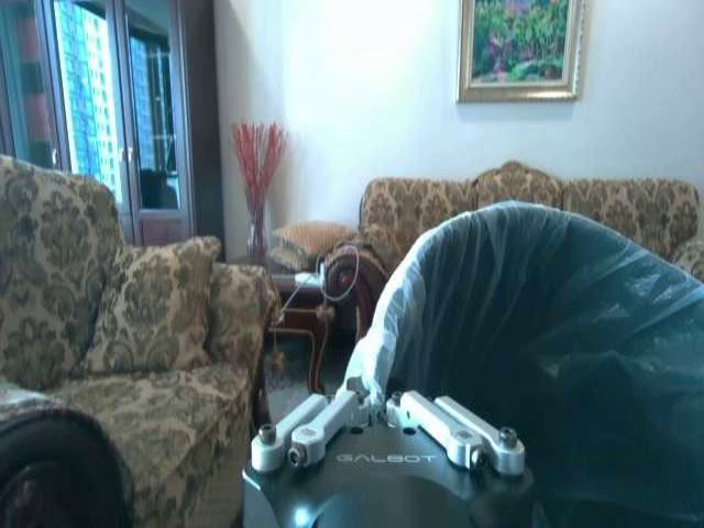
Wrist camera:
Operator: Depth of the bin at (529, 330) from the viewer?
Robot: 0.26 metres
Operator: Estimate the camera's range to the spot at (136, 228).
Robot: 2.57 metres
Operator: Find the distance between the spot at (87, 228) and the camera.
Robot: 1.34 metres
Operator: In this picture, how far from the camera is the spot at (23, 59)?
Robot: 2.56 metres
